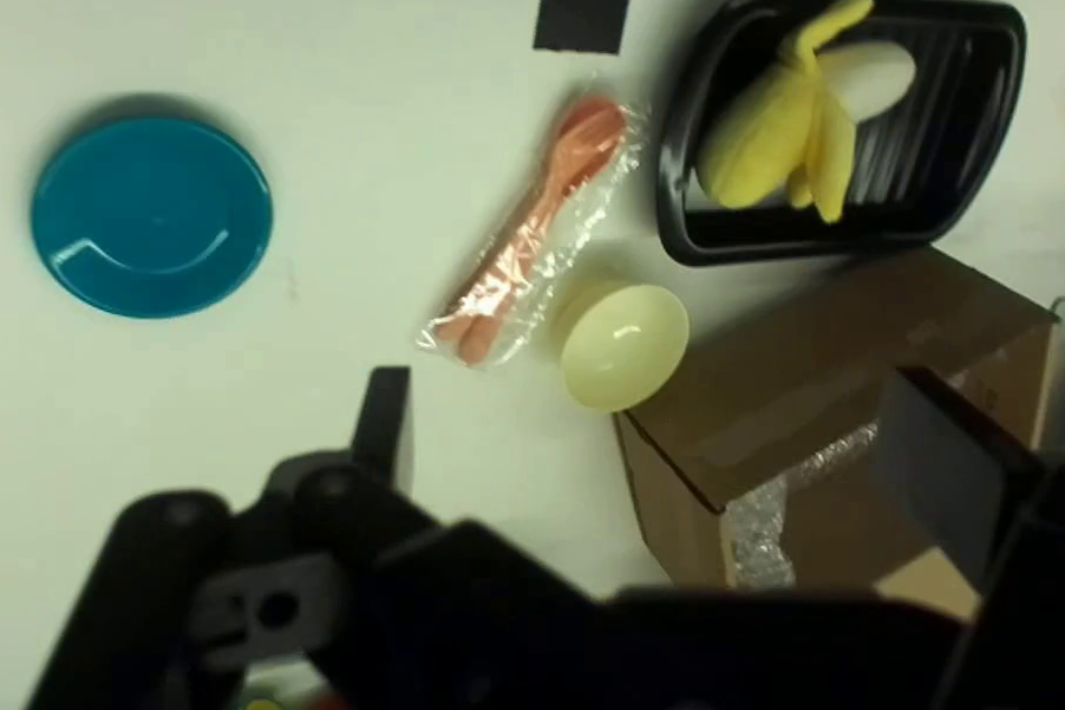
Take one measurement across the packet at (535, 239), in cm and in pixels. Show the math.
Real size ≈ 16.6 cm
Endpoints: (459, 361), (623, 101)
Size in the image = √((623 - 459)² + (361 - 101)²) = 307 px
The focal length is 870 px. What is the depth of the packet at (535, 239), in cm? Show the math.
Distance = focal length · real size / size in the image = 870 · 16.6 / 307 = 47.0 cm
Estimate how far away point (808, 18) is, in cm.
44.9
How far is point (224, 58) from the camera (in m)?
0.371
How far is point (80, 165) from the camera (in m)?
0.360
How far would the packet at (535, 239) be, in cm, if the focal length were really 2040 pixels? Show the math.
Distance = focal length · real size / size in the image = 2040 · 16.6 / 307 = 110.3 cm
